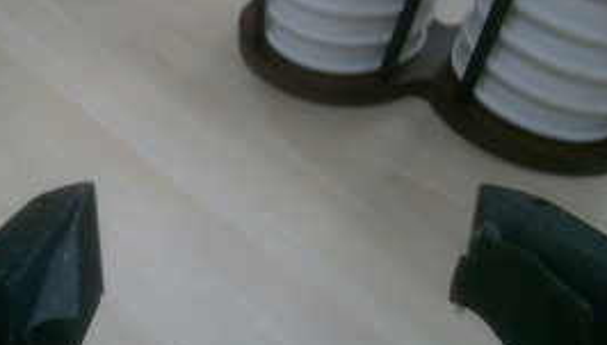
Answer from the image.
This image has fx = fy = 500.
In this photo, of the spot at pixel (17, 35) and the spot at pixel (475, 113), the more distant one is the spot at pixel (17, 35).
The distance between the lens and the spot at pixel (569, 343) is 77 millimeters.
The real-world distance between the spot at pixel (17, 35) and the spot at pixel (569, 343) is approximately 297 millimeters.
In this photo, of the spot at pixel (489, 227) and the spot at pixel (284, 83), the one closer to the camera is the spot at pixel (489, 227).
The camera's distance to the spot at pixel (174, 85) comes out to 247 millimeters.
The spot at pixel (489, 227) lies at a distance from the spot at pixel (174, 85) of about 189 millimeters.
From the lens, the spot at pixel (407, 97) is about 254 millimeters away.
